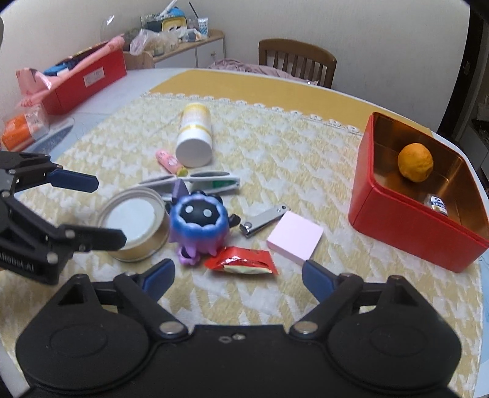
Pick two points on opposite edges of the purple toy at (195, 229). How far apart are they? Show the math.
Real size ≈ 6.2 cm
Edges: (181, 263), (210, 195)
Size in the image = √((210 − 181)² + (263 − 195)²) = 74 px
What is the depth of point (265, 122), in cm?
35.3
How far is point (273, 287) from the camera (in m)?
0.183
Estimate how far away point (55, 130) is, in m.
0.410
